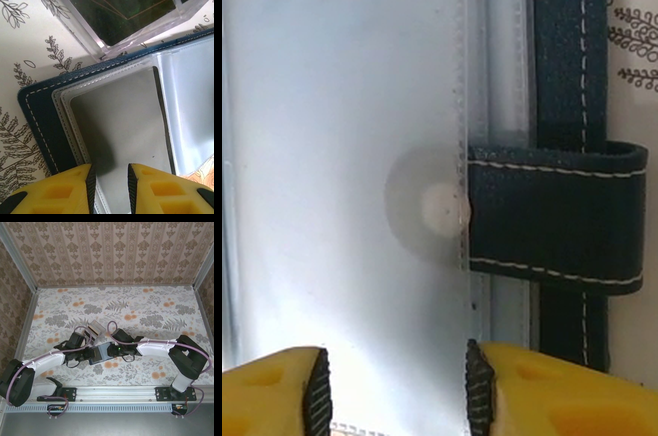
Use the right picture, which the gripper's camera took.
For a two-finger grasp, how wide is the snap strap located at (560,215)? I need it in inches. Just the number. 1.0
